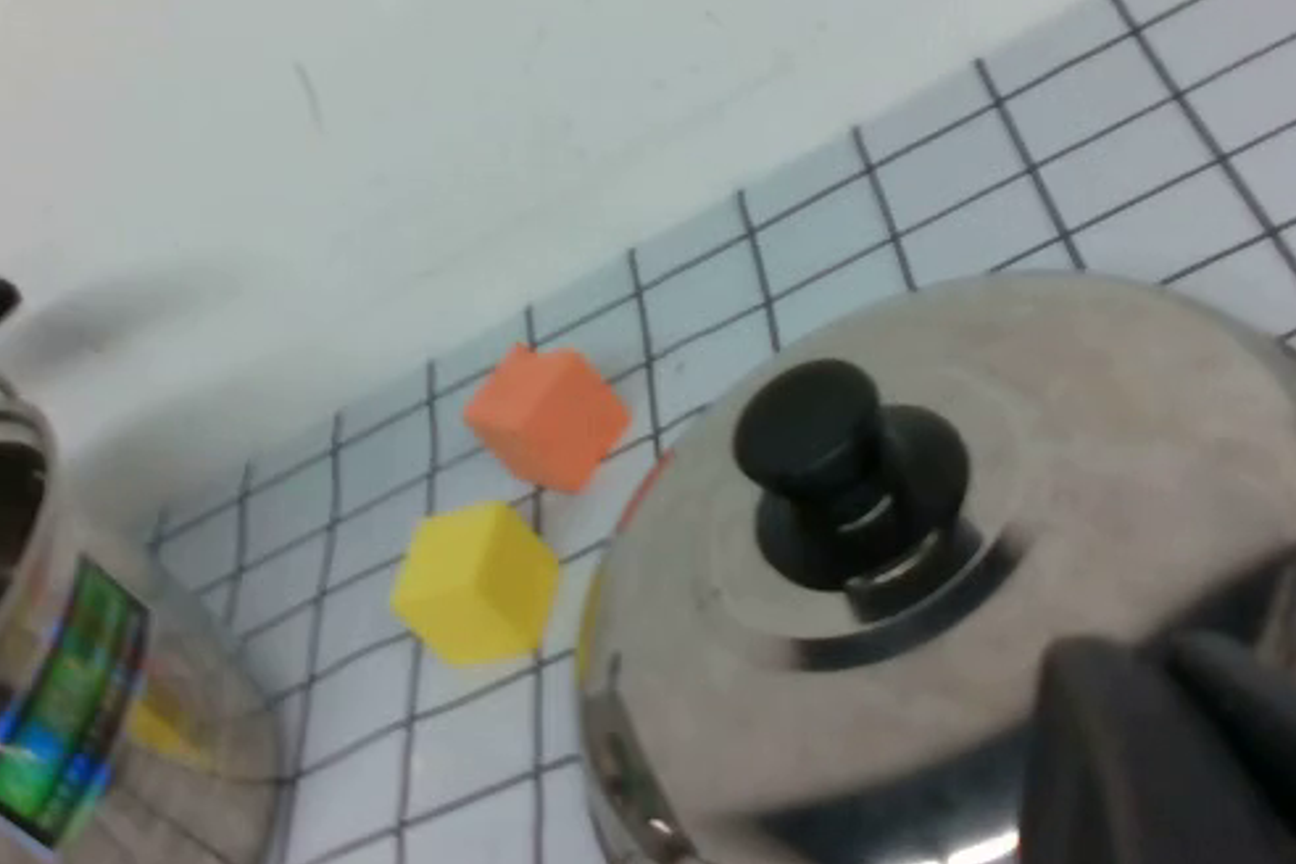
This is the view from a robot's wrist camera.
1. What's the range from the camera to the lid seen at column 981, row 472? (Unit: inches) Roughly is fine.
15
